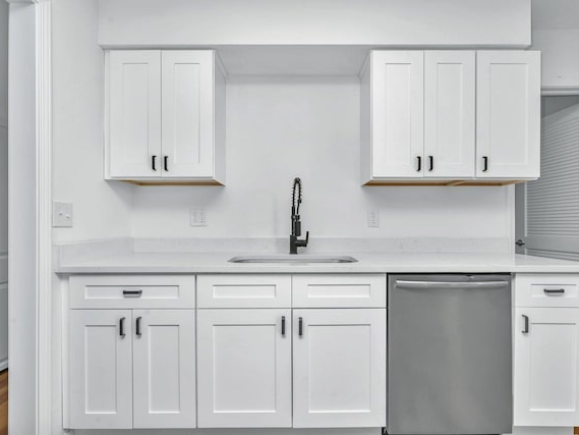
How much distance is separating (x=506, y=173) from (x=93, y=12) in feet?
7.90

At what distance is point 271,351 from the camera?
1645 millimetres

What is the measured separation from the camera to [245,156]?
2393mm

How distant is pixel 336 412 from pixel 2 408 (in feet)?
6.20

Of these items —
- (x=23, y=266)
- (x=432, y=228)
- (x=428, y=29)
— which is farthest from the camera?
(x=432, y=228)

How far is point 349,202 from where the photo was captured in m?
2.38

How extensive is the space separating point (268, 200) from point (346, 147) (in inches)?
24.6

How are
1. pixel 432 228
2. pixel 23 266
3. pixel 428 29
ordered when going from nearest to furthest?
pixel 23 266, pixel 428 29, pixel 432 228

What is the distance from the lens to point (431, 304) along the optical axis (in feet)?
5.33

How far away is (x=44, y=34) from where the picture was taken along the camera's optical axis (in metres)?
1.57

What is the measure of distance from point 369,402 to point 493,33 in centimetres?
202

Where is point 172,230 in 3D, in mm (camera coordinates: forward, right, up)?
(2394, -768, -87)

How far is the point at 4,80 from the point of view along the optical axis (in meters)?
2.62

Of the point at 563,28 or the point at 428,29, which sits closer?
the point at 428,29

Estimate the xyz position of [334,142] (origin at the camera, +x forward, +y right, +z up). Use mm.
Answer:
(2387, 297, 498)

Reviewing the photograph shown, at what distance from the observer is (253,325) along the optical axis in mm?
1645

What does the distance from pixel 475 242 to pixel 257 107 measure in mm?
1680

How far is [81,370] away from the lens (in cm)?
164

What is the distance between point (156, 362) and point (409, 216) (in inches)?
67.0

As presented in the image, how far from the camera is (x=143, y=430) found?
173 centimetres

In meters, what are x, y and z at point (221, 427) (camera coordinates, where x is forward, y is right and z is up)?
(1.66, -0.31, -0.96)

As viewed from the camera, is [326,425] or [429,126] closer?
[326,425]

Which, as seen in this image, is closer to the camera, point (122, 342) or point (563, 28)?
point (122, 342)
